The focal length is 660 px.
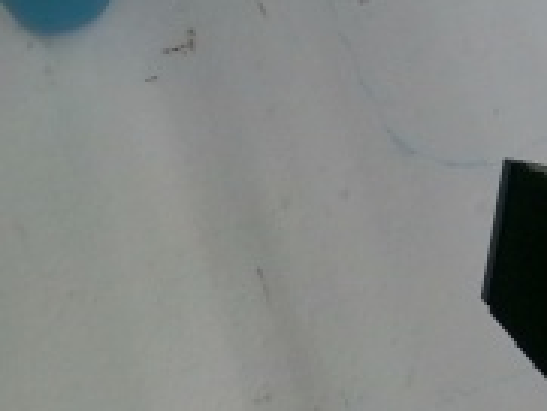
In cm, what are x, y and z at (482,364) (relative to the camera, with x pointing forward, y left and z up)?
(25.6, -7.2, -5.6)

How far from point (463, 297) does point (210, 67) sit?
0.127 metres

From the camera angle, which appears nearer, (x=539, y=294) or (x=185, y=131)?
(x=539, y=294)

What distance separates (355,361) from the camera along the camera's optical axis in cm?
25.2

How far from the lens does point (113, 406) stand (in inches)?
9.52

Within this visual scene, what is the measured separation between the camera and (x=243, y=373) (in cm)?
24.7

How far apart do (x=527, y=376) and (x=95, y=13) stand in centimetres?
20.7

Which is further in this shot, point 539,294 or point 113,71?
point 113,71

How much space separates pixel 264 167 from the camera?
0.254 metres

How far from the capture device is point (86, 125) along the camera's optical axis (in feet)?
0.816

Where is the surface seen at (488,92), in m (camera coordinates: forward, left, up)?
(0.264, -0.080, 0.044)

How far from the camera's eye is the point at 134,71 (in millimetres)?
252

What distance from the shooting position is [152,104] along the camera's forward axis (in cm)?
25.2

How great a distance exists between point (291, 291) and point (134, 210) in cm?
6.6

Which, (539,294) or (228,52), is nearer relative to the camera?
(539,294)

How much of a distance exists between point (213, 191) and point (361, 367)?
83 mm

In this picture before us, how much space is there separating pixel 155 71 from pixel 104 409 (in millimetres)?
130

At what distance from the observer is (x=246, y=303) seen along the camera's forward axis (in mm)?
249

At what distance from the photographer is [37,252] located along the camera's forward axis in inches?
9.58

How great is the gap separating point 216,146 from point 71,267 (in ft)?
0.237

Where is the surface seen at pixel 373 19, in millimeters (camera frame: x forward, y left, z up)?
(263, -38, 73)
